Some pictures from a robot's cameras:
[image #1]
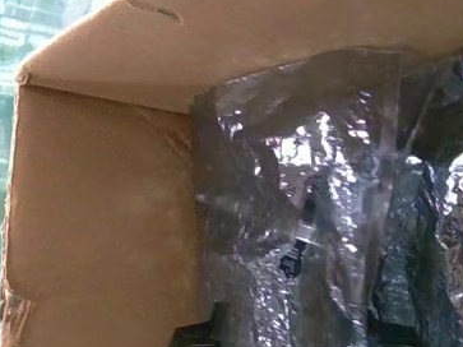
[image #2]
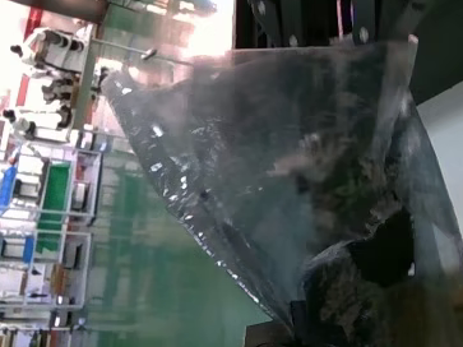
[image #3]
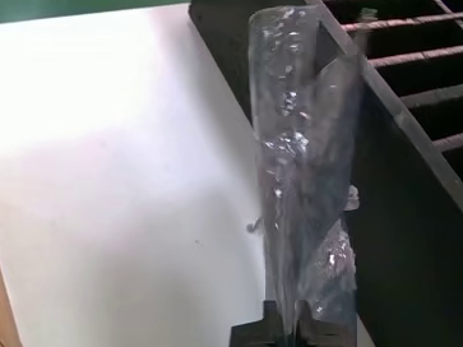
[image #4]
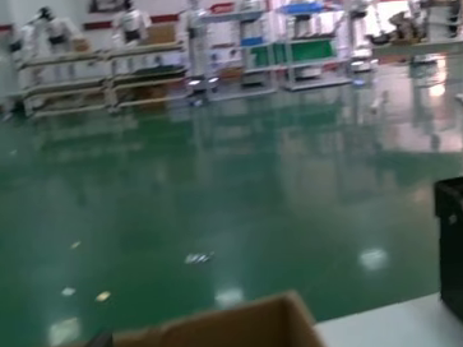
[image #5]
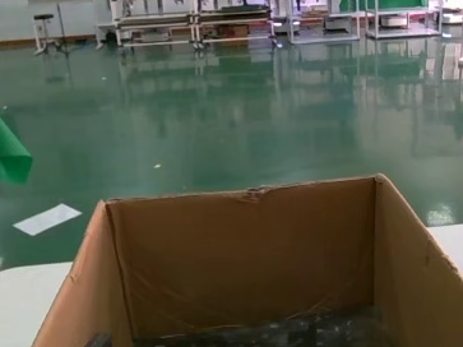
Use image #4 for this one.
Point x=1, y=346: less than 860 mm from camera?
No
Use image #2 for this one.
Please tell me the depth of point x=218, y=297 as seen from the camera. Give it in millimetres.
2992 mm.
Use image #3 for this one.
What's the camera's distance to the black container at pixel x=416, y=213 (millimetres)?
The black container at pixel x=416, y=213 sits about 283 mm away.
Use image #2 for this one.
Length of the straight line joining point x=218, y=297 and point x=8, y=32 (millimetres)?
roughly 6086 mm
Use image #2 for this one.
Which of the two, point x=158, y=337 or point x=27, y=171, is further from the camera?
Point x=27, y=171 is deeper.
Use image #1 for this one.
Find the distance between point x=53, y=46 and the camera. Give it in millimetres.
207 mm.
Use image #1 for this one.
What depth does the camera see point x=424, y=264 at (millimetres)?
Estimated at 199 mm.
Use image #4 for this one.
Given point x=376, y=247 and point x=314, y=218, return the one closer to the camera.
Point x=376, y=247.
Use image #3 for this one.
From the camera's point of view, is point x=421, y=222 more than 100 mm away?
Yes
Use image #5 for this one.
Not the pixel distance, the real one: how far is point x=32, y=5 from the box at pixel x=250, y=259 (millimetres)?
approx 7125 mm
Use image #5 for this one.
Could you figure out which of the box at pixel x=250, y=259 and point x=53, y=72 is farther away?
The farther one is point x=53, y=72.
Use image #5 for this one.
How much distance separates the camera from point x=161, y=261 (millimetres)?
Approximately 449 mm.
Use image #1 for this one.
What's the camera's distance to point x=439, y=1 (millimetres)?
I'd say 155 mm.
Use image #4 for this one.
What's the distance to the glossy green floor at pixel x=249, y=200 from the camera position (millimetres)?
3239 mm.
